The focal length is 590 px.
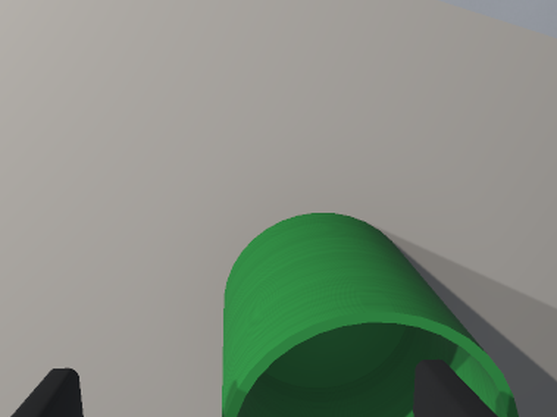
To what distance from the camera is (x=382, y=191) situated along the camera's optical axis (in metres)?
0.25

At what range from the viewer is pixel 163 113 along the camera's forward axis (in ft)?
0.77

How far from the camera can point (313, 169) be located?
0.25 metres

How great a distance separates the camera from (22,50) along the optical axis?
223 mm

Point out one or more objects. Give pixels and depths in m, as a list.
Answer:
- mug (337,391): 0.264 m

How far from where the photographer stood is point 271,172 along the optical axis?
0.802 feet

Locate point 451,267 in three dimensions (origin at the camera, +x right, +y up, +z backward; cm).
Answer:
(7.4, -2.5, -26.2)

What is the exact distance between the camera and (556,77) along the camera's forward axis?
0.24 meters

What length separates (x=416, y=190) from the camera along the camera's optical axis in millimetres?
251

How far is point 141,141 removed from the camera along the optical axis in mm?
237
